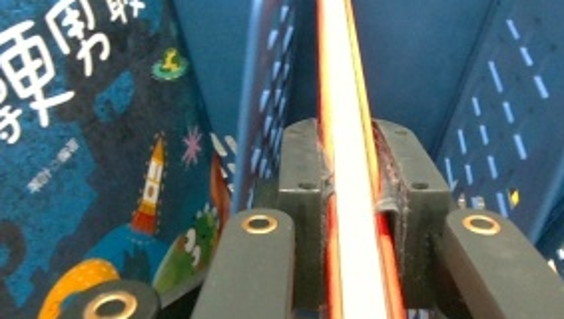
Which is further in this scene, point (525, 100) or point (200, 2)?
point (200, 2)

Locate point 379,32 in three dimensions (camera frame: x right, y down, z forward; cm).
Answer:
(4.4, -5.6, 18.6)

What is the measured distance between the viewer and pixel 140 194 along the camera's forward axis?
18.6cm

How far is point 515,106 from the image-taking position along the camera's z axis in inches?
5.44

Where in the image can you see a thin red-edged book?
(343, 88)

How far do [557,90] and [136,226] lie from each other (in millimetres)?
161

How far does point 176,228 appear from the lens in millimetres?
218

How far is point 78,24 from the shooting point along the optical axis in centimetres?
14.2

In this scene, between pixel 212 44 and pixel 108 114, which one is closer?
pixel 108 114

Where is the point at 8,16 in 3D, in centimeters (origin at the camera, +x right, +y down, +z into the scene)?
(-7.4, -3.9, 11.8)

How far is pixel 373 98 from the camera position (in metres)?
0.212

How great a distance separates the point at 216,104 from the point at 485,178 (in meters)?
0.141

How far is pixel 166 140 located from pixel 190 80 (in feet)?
0.114

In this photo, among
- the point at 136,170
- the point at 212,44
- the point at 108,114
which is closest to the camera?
the point at 108,114

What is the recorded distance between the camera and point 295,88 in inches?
8.28

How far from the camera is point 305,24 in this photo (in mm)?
187

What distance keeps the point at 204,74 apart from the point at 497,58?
0.137 meters

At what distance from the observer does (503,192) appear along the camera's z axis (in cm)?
13.8
